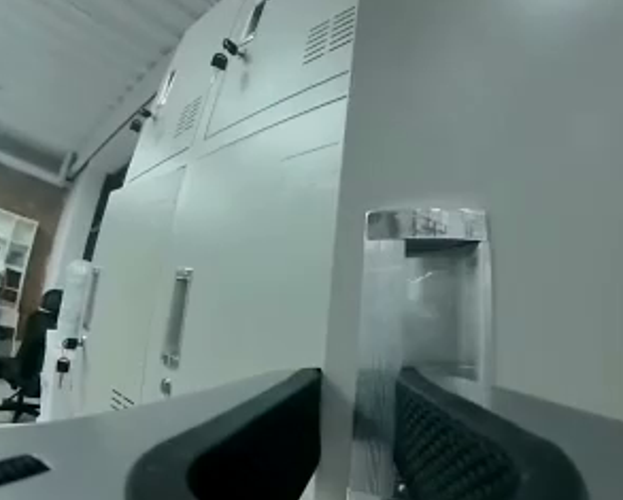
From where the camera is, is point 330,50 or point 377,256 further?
point 330,50

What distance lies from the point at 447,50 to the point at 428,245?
0.09 m

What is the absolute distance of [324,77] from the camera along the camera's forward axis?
0.28m

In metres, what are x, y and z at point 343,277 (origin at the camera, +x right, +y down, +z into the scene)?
(0.012, 0.010, 0.119)

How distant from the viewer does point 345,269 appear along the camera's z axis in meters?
0.12

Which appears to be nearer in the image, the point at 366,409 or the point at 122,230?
the point at 366,409

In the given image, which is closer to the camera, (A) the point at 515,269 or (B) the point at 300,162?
(A) the point at 515,269

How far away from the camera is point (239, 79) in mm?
400

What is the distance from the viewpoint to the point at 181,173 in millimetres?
431

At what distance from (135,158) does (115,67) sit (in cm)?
236.9

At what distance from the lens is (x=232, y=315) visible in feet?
0.92

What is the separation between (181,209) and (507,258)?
1.265ft

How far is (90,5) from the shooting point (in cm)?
159.2

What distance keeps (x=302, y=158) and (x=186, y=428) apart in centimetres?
23.2

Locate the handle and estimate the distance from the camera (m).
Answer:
[426,311], 0.107 m

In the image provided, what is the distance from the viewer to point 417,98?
0.12m

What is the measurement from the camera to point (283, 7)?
0.39 meters

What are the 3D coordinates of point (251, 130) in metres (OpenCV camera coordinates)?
(-0.067, -0.128, 0.337)
